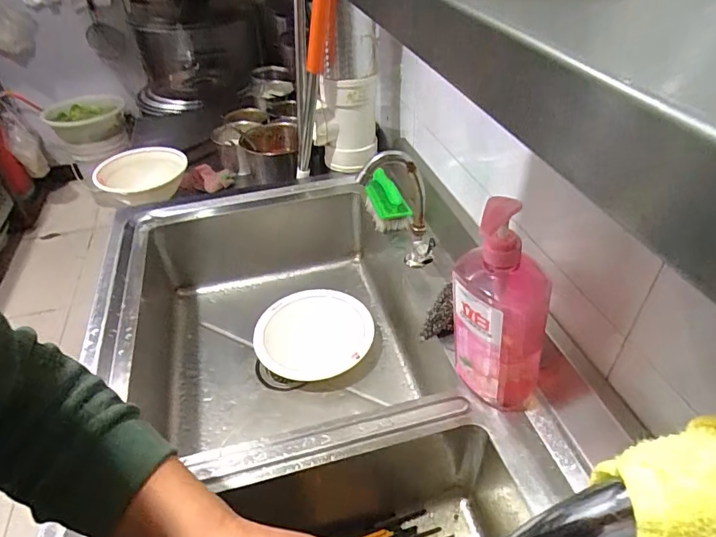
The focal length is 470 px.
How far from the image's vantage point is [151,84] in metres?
2.025

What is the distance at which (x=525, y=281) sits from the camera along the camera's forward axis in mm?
502

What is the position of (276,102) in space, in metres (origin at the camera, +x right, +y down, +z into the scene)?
(-0.230, -0.465, 1.329)

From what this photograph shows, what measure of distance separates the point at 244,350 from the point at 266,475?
1.286ft

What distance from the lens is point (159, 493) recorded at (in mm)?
346

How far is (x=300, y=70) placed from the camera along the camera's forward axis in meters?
0.948

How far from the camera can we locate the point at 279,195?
3.110 feet

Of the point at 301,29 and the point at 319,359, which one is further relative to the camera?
the point at 301,29

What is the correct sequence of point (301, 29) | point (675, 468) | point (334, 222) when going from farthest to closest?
point (334, 222) > point (301, 29) > point (675, 468)

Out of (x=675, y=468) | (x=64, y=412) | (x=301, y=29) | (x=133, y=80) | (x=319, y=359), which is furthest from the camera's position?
(x=133, y=80)

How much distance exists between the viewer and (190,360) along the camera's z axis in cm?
86.0

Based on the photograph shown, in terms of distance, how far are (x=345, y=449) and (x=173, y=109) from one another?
1531mm

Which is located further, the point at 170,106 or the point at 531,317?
the point at 170,106

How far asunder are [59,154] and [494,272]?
2.631m

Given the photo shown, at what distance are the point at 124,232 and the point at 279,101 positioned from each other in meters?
0.642

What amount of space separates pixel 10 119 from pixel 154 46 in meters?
0.899

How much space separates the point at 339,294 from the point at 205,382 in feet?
0.938

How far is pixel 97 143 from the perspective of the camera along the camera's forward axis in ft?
7.548

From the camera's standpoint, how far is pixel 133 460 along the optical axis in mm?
358

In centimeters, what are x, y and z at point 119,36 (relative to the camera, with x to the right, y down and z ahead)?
(-112.3, -109.1, 222.8)

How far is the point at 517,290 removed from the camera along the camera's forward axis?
0.511 m

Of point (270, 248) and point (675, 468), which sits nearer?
point (675, 468)

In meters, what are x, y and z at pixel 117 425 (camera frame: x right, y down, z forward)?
(-0.187, 0.122, 0.368)
